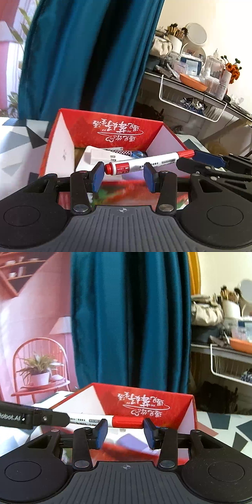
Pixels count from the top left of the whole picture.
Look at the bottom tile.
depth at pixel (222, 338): 0.53 meters.
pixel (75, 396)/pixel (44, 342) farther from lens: Pixel (44, 342).
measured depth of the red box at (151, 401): 0.38 meters.
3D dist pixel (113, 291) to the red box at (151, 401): 0.39 meters.
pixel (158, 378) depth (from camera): 0.54 meters.
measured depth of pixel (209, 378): 0.90 meters.
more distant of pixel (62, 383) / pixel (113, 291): Pixel (62, 383).
